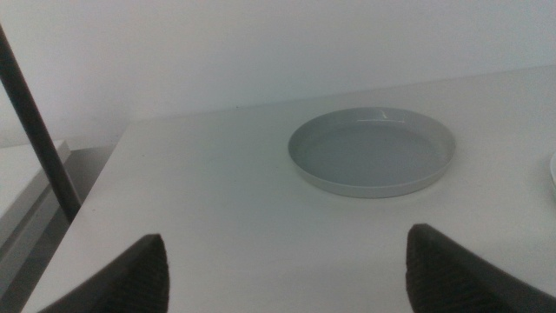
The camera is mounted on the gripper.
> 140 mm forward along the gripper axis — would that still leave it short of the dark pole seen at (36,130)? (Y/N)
Y
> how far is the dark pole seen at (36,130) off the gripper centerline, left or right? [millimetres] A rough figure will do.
Left by 243 mm
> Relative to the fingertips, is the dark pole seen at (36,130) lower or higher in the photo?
Higher
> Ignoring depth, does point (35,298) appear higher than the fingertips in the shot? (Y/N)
N
